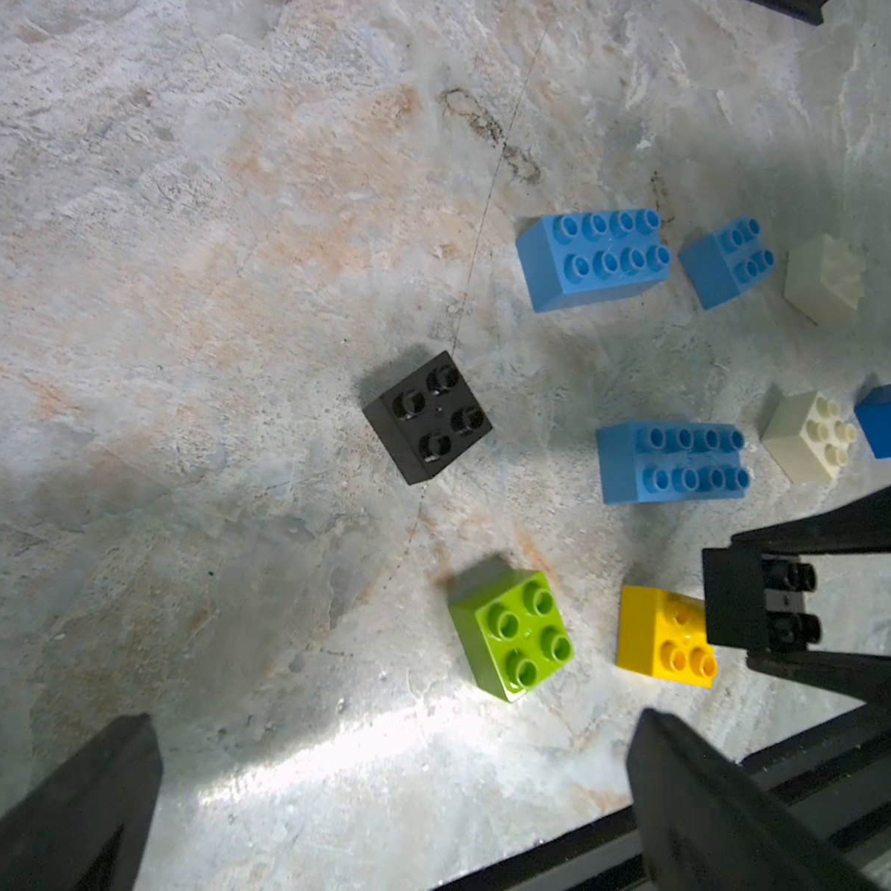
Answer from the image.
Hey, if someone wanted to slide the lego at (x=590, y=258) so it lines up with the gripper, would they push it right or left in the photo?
Left

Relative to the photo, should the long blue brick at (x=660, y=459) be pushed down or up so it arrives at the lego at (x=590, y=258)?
Up

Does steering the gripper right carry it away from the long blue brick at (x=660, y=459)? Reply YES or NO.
NO

